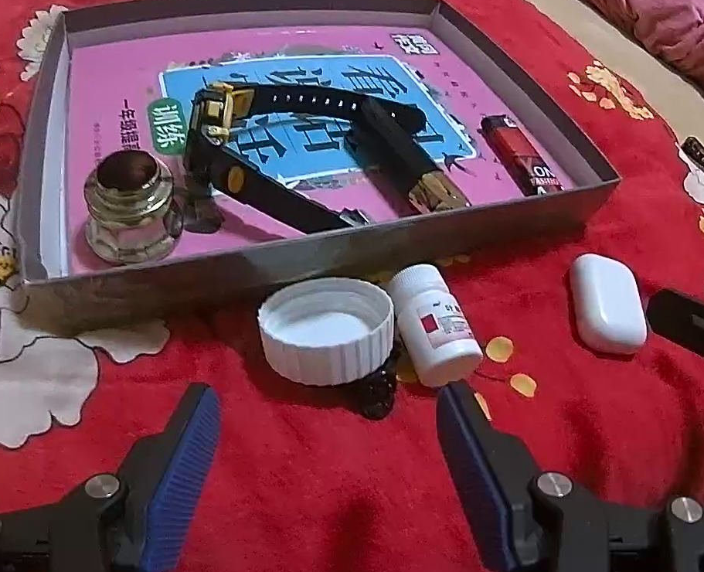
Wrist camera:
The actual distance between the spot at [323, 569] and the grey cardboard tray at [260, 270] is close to 11cm.
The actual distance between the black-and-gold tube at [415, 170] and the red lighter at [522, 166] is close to 8cm.
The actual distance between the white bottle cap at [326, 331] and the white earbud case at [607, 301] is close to 15cm.
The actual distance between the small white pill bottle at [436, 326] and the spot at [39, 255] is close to 16cm.
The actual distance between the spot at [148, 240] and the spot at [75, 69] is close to 16cm.
